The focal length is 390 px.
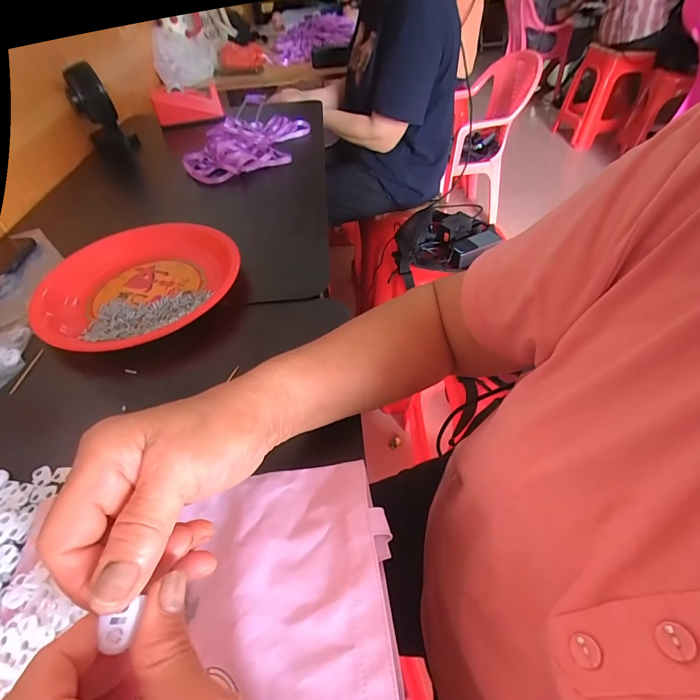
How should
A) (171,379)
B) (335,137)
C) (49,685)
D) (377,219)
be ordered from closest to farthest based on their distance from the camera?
(49,685) → (171,379) → (335,137) → (377,219)

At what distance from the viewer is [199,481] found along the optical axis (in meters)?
0.18

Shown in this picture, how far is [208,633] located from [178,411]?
14.2 centimetres

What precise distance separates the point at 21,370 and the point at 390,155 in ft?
3.05

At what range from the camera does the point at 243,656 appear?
215 mm

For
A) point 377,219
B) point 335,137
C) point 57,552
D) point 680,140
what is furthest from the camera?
point 377,219

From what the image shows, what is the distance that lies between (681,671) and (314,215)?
0.64 meters

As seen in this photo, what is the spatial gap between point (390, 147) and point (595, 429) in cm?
101.1

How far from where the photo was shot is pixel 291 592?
0.23 meters

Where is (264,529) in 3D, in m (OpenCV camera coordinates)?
(-0.058, 0.121, 0.261)

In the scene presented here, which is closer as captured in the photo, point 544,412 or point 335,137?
point 544,412

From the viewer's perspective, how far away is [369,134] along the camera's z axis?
954 mm

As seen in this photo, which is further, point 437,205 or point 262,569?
point 437,205

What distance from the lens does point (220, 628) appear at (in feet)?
0.75

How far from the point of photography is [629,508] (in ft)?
0.57

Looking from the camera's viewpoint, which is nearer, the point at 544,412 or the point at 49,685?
the point at 49,685

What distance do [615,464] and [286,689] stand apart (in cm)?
20.2

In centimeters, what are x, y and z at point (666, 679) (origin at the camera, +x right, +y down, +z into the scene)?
(12.5, 13.0, 15.3)

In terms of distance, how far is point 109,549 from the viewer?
6.55 inches

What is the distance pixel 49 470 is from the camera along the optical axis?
0.32 meters

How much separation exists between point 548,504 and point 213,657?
0.20 m

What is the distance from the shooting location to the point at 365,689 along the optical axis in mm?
201

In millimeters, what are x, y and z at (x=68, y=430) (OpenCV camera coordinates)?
(-253, 72, 349)
